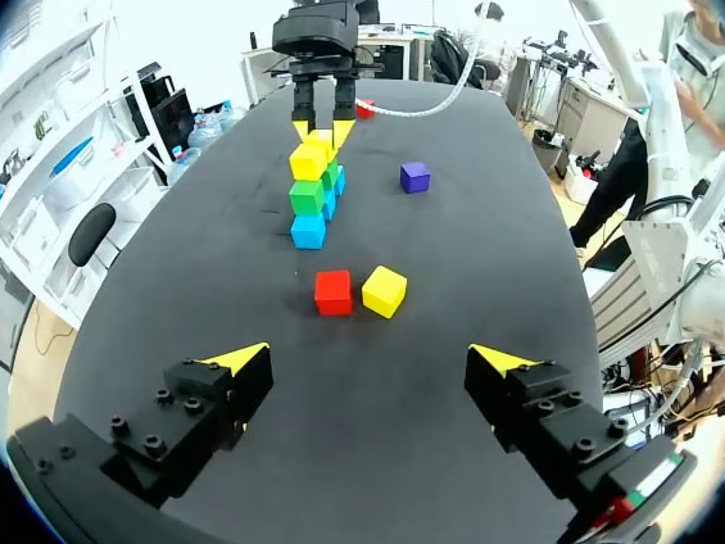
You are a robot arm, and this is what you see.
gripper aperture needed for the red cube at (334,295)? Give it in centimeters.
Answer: Close to 3.2 centimeters.
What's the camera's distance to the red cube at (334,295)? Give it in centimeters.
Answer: The camera is 23.5 centimeters from the red cube at (334,295).
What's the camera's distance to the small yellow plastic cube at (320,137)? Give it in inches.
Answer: Close to 11.6 inches.
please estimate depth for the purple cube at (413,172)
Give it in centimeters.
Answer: Estimated at 34.4 centimeters.
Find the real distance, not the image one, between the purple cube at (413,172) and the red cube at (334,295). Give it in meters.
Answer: About 0.201 meters apart.
